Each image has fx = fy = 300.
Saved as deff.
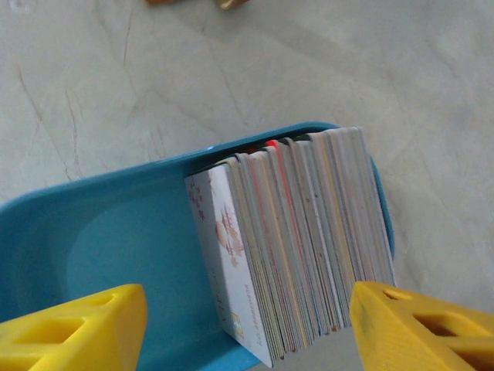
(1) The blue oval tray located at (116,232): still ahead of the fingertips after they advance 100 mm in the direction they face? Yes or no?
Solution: no
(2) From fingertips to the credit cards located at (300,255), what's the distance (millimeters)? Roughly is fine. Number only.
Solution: 42
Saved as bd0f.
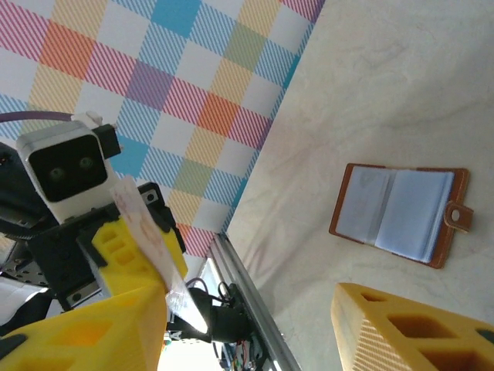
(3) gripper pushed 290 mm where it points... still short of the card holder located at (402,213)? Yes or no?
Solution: no
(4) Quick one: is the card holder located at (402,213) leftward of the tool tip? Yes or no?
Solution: no
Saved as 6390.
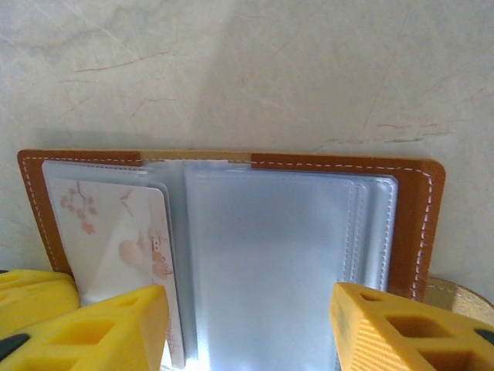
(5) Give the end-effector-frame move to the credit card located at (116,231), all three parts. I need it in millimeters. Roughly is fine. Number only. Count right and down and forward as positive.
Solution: -52, -3, 33
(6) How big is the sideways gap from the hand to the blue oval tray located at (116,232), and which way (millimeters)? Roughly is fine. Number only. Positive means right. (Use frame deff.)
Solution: -68
